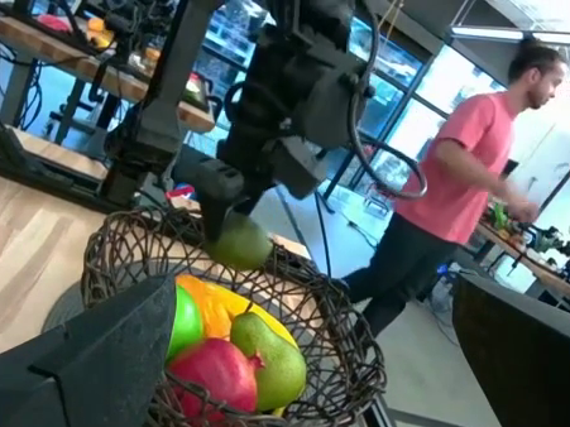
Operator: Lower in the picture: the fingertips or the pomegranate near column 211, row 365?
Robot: the pomegranate near column 211, row 365
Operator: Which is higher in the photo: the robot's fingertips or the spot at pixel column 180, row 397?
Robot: the robot's fingertips
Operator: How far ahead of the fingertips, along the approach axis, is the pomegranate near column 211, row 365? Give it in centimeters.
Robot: 18 centimetres
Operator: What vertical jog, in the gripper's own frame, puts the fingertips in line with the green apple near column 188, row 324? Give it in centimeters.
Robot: down: 16 centimetres
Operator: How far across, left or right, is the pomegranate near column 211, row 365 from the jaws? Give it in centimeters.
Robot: left: 7 centimetres
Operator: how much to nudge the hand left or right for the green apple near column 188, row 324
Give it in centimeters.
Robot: left: 10 centimetres
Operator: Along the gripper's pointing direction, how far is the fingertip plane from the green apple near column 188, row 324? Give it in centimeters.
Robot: 23 centimetres
